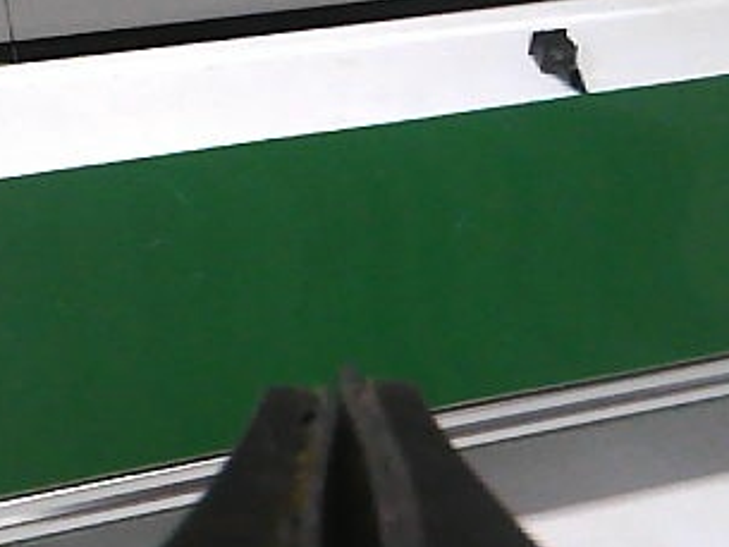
What's the camera depth reading for the point at [543, 299] (m)? Tell me briefly. Somewhere near 0.424 m.
Estimate the distance that separates the point at [295, 151] and the point at [400, 197]. Use m. Tell me briefly. approx 0.049 m
How much is the distance from the point at [314, 166] to the point at [543, 299] (m)? Tell me briefly. Looks like 0.109 m.
Find the distance between the point at [295, 151] and the camera. Use m. Tell me briefly. Close to 0.475 m.
whats closer to the camera the point at [527, 10] or the point at [84, 314]
Tell me briefly. the point at [84, 314]
